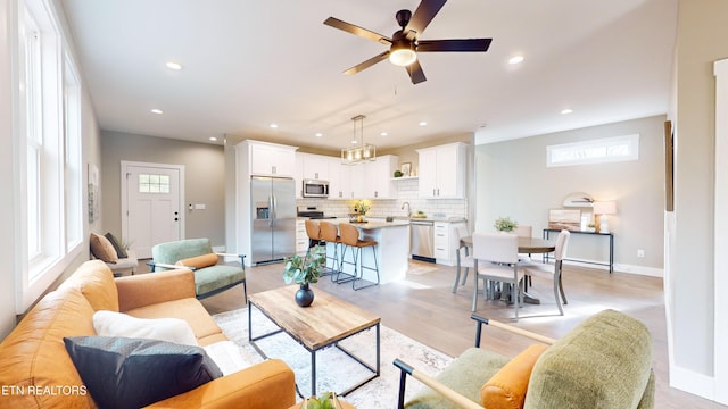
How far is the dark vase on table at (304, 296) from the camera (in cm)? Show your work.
Endpoints: (304, 283), (304, 307)
True size ≈ 18.8 cm
Size in the image = 307 - 283 = 24 px
Focal length ≈ 280 px
Depth = focal length × true size / size in the image = 280 × 18.8 / 24 = 219.3 cm
